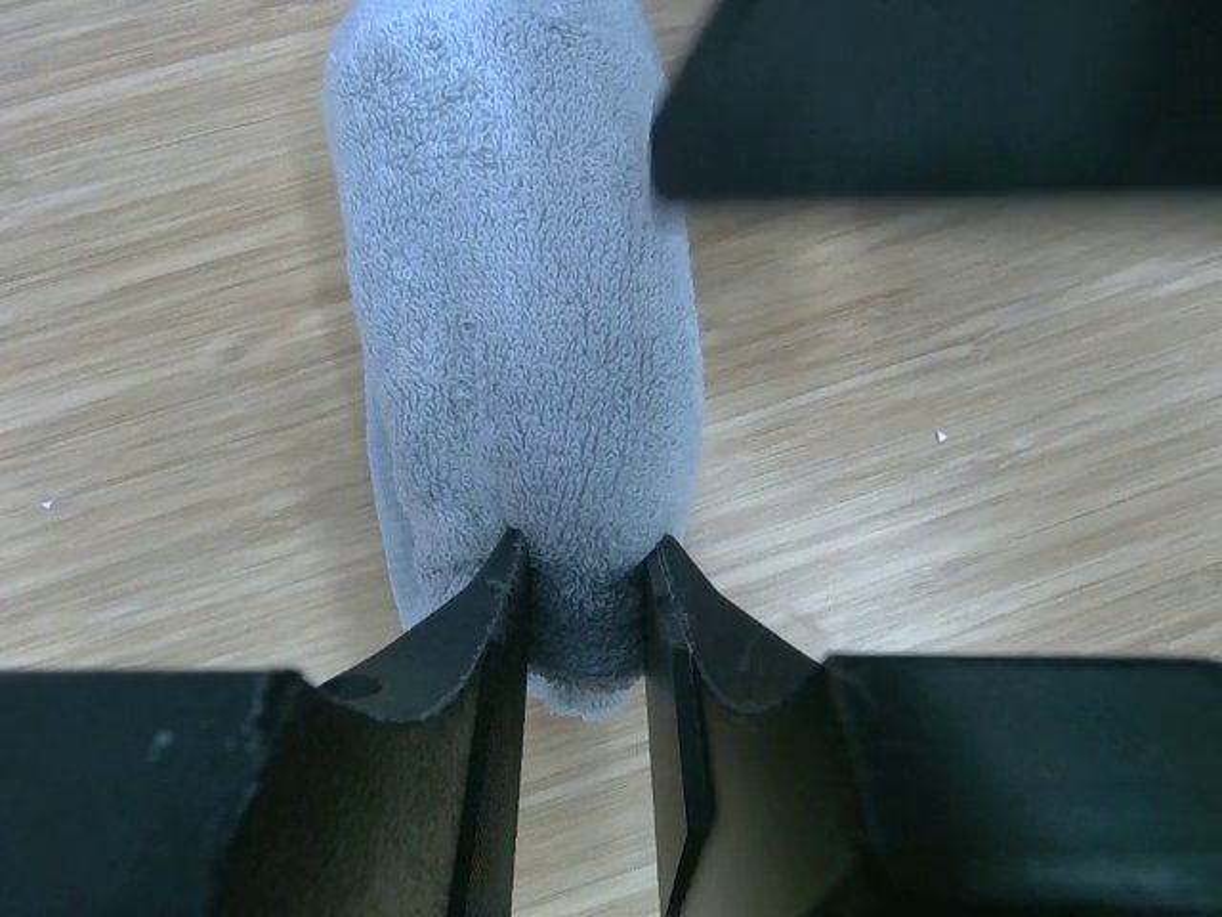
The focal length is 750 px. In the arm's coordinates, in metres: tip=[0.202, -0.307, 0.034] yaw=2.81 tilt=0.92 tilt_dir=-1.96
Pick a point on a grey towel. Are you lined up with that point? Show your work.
Grey towel: pixel (520, 266)
Going straight down, the gripper lands at: (596, 554)
Error right in the picture ≈ -0.014 m
Error up in the picture ≈ 0.049 m
Picture right, in the arm's axes = (cos(yaw), sin(yaw)) = (cos(2.81), sin(2.81)) = (-0.946, 0.326)
Picture up, in the arm's axes = (-sin(yaw), cos(yaw)) = (-0.326, -0.946)
Move = error right × picture right + error up × picture up = -0.014 × (-0.946, 0.326) + 0.049 × (-0.326, -0.946) = (-0.003, -0.051) m
Target = tip + move = (0.202, -0.307) + (-0.003, -0.051) = (0.199, -0.358) m
Length of the move = √((-0.003)² + (-0.051)²) = 0.051 m
Lined up (within 0.02 m)? 0.051 ≥ 0.02, so no
